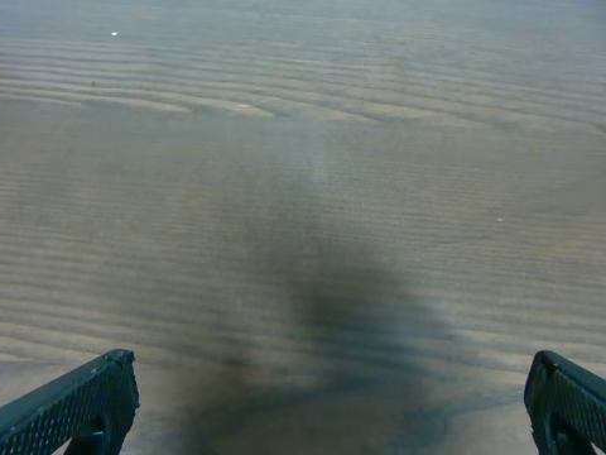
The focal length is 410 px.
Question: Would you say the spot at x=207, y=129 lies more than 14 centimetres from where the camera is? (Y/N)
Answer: Y

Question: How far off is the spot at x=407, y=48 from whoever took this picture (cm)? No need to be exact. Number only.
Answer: 35

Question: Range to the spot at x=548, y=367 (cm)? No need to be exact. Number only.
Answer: 8

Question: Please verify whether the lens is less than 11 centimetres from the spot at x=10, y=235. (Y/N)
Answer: N

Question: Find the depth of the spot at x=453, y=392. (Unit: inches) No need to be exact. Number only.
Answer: 7

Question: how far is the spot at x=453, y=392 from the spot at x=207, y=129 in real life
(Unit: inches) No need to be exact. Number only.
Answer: 9

